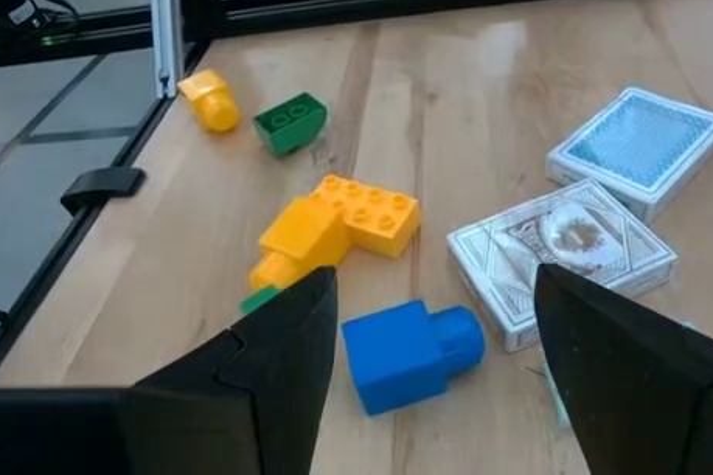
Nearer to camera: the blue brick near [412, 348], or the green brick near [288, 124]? The blue brick sits closer.
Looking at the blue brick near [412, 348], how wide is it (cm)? It measures about 5.7 cm.
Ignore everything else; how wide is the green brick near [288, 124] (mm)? Around 50 mm across.
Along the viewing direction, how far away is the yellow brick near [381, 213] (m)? Its depth is about 0.283 m.
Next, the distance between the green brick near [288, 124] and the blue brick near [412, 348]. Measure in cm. 20.6 cm or so.
